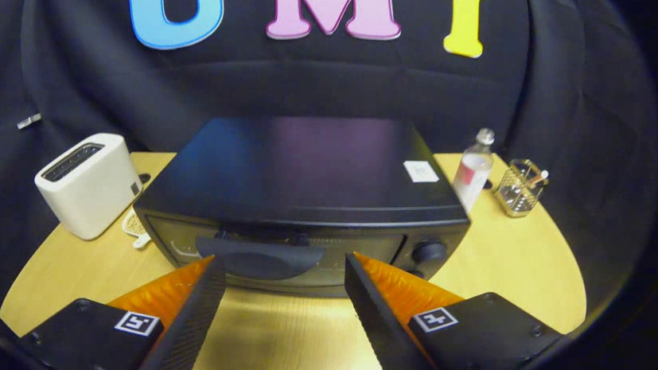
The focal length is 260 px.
Guess how far the spot at pixel column 100, row 62 is from the lens.
1: 491 mm 2: 945 mm
1
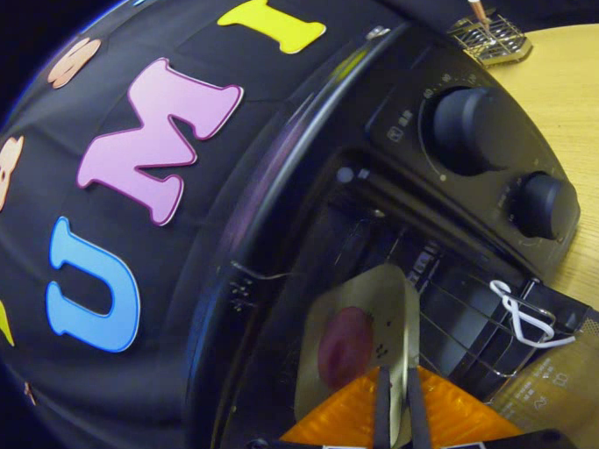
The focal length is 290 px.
Guess how far the spot at pixel column 556, row 335 is from the lens.
1: 171 mm 2: 99 mm
2
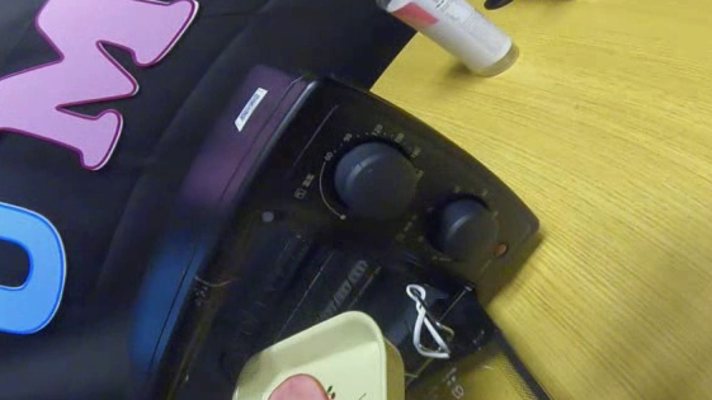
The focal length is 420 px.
Guess how far the spot at pixel column 338, row 79 is from the lens.
1: 311 mm 2: 178 mm
2
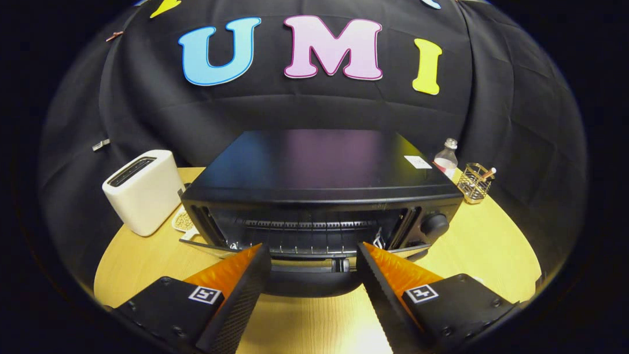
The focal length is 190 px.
Guess how far the spot at pixel column 203, row 161 is from the lens.
1: 699 mm 2: 1106 mm
1
